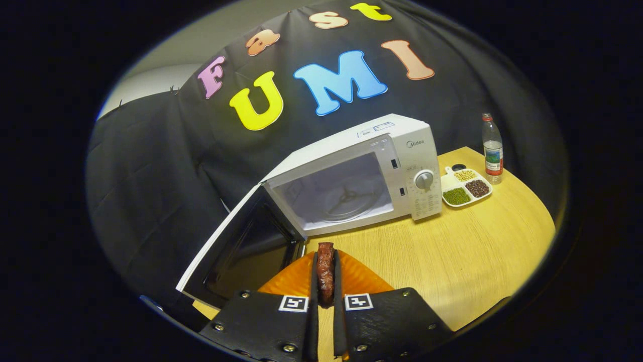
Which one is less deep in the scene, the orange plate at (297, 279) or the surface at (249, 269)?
The orange plate at (297, 279) is nearer.
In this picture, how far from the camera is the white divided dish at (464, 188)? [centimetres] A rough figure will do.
That's 31 centimetres.
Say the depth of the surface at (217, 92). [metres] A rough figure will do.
About 0.67 metres.
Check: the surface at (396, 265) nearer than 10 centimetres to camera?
Nope.
